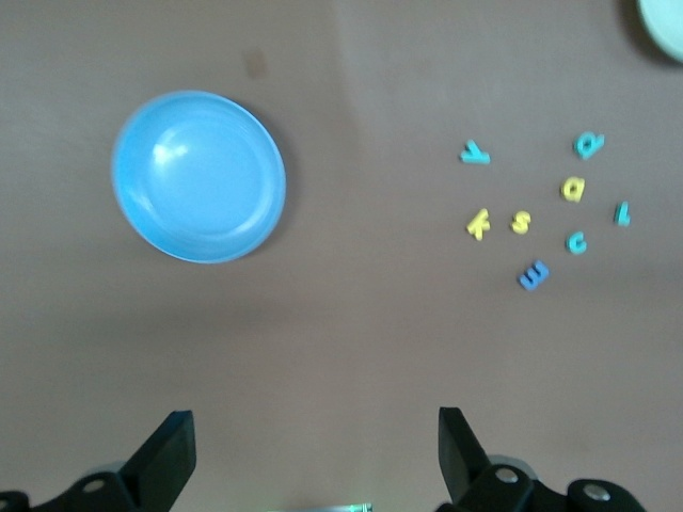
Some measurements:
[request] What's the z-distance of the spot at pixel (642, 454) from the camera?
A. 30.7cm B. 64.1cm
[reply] B
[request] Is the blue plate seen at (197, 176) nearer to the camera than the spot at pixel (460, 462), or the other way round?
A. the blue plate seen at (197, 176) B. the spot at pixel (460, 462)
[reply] B
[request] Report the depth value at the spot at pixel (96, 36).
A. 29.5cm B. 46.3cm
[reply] B
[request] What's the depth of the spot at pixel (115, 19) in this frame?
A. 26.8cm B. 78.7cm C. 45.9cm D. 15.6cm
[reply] C
